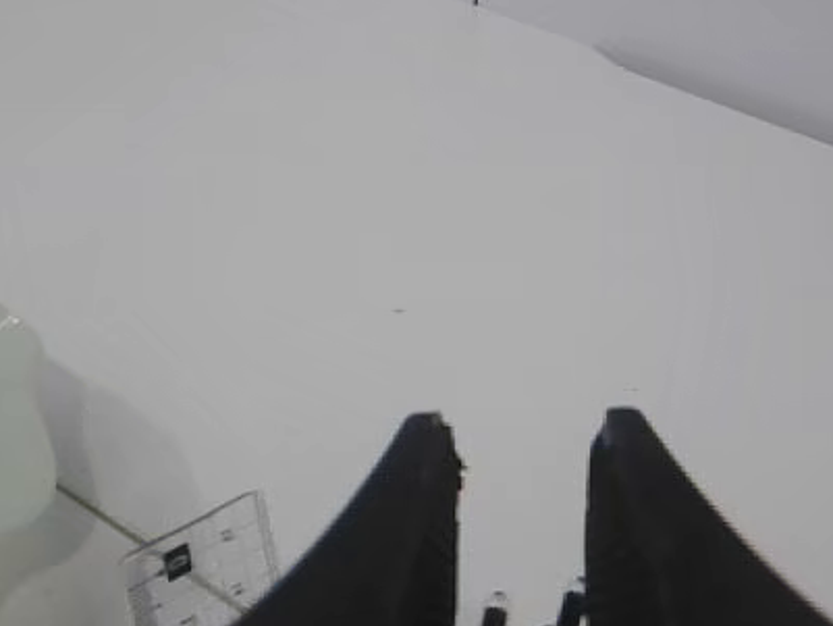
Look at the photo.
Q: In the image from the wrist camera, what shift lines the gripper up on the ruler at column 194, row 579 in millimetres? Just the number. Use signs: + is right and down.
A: -56, 58
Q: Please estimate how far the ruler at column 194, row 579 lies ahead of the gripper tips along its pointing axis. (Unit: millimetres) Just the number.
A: 41
